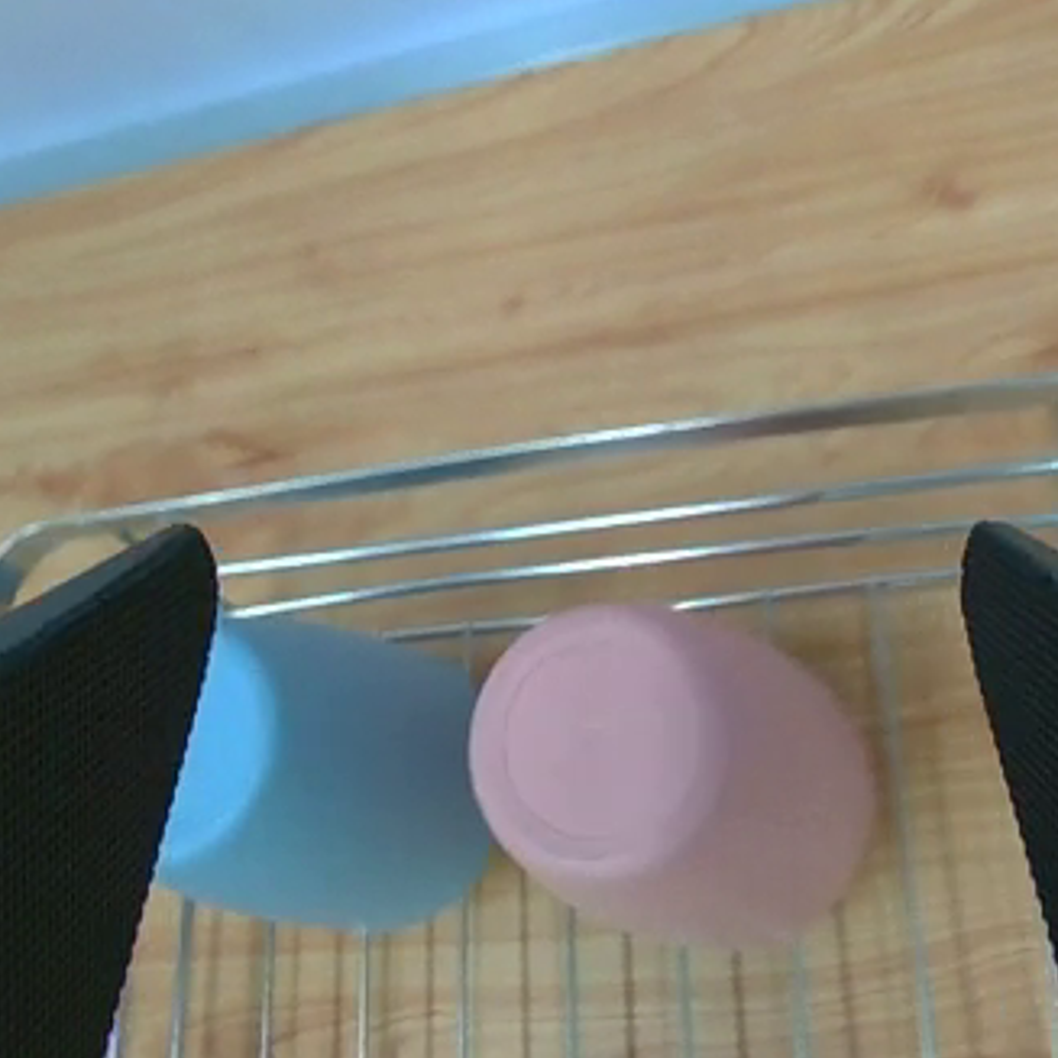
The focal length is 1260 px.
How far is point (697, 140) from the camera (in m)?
0.437
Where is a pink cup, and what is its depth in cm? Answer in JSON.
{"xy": [664, 768], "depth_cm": 22.8}
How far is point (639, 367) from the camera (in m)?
0.412
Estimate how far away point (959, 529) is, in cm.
36.1
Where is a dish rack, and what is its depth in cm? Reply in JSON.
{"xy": [499, 1036], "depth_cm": 34.7}
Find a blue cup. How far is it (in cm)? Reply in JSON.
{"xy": [328, 810], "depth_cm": 27.2}
